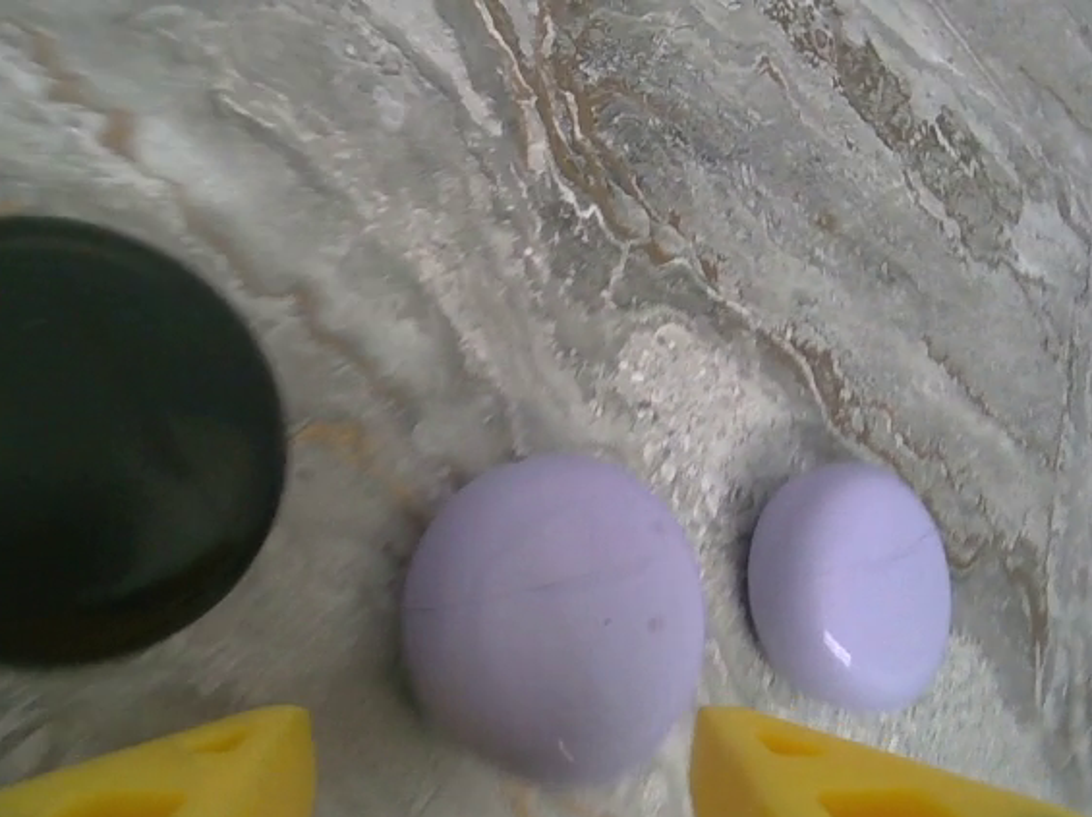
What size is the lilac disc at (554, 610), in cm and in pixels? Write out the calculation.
Actual span ≈ 4.8 cm
Endpoints: (554, 454), (554, 783)
Span in pixels = 783 - 454 = 329 px
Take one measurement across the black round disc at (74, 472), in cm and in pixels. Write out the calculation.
Actual span ≈ 4.8 cm
Endpoints: (74, 223), (74, 663)
Span in pixels = 663 - 223 = 440 px
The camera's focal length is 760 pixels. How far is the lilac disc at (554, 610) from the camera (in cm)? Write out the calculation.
Distance = focal length * actual span / span in pixels = 760 * 4.8 / 329 = 11.1 cm
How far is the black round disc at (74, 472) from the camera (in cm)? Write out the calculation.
Distance = focal length * actual span / span in pixels = 760 * 4.8 / 440 = 8.3 cm
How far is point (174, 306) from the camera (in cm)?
8.5
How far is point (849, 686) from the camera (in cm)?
14.7
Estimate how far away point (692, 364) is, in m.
0.157
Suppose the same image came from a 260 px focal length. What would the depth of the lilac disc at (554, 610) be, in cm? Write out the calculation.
Distance = focal length * actual span / span in pixels = 260 * 4.8 / 329 = 3.8 cm
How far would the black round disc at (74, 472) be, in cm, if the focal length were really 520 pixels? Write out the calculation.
Distance = focal length * actual span / span in pixels = 520 * 4.8 / 440 = 5.7 cm
